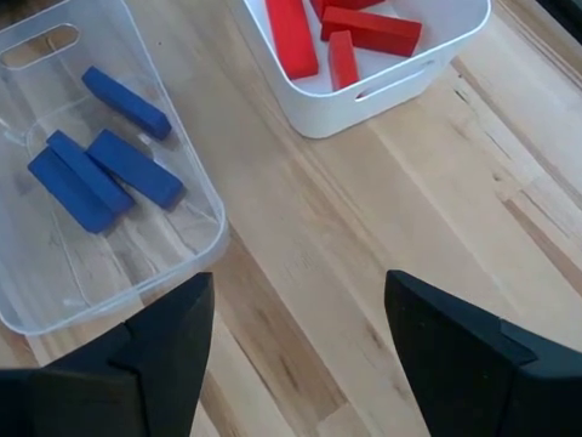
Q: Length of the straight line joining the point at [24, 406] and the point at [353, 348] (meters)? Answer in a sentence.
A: The estimated distance from the point at [353, 348] to the point at [24, 406] is 0.268 m.
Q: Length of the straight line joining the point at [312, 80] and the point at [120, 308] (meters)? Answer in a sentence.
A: The estimated distance from the point at [120, 308] to the point at [312, 80] is 0.235 m.
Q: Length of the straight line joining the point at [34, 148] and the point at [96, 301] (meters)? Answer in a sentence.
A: The estimated distance from the point at [96, 301] to the point at [34, 148] is 0.140 m.
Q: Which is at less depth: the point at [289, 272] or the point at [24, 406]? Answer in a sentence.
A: For the point at [289, 272] versus the point at [24, 406], closer to the camera is the point at [24, 406].
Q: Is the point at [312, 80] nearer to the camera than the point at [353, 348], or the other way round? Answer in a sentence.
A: Measured from the camera, the closer of the point at [353, 348] and the point at [312, 80] is the point at [353, 348].
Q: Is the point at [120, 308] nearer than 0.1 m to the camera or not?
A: No
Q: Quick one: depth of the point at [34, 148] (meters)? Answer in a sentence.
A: The picture puts the point at [34, 148] at a depth of 0.314 m.
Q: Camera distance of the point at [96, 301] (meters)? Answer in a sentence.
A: The range from the camera to the point at [96, 301] is 0.287 m.
